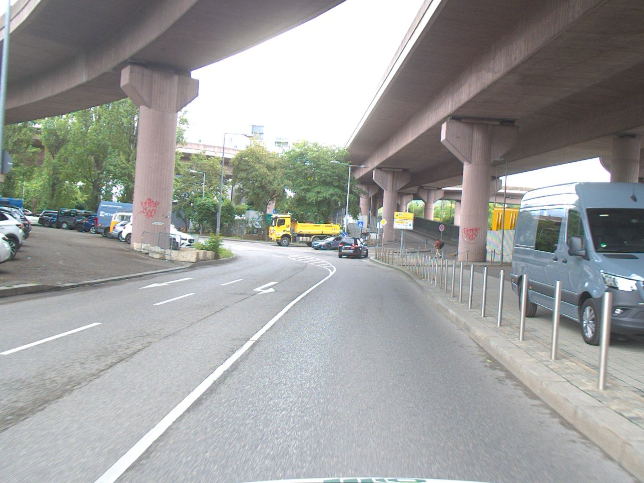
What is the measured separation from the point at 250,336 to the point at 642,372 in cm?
540

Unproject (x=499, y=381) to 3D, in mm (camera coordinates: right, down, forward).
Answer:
(1954, 1467, 7099)

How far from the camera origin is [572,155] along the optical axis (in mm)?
64006

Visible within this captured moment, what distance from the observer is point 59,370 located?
708 cm

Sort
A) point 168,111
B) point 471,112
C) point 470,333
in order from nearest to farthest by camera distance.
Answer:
point 470,333 < point 168,111 < point 471,112

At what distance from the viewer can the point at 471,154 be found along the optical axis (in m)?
46.6

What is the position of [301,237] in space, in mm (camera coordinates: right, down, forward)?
(-2319, -400, 73989)

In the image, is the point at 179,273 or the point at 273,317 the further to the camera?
the point at 179,273

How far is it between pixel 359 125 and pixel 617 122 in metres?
32.2

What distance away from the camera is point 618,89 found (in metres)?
46.0

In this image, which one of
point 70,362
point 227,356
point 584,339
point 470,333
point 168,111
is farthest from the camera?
point 168,111

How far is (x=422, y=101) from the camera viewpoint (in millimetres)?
54430

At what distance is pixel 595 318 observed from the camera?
32.5ft

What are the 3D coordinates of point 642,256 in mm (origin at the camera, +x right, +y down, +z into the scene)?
(4786, 212, 9562)

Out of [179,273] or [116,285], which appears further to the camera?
[179,273]

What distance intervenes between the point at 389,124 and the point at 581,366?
2466 inches

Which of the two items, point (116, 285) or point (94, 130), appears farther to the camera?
point (94, 130)

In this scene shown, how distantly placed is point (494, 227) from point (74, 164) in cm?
4710

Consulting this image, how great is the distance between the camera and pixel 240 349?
8.71 m

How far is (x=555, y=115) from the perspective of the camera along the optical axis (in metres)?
57.4

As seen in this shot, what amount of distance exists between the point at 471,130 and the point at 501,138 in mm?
2269

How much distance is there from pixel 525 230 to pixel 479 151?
3386cm

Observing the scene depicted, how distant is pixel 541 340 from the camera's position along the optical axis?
9.08m
